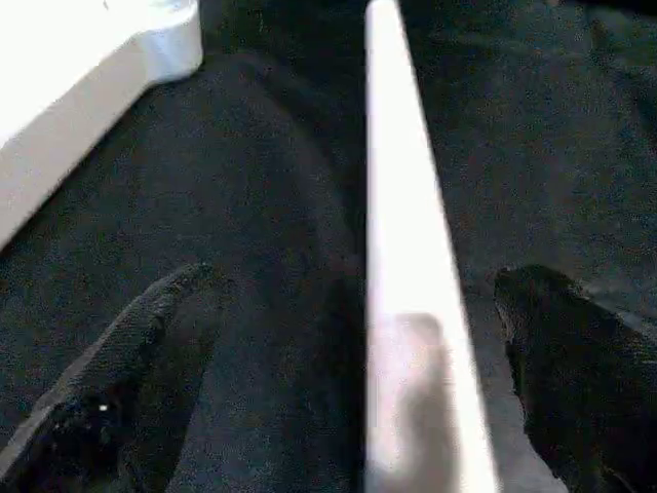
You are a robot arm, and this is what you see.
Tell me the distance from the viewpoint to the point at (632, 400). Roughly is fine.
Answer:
I'd say 6 cm.
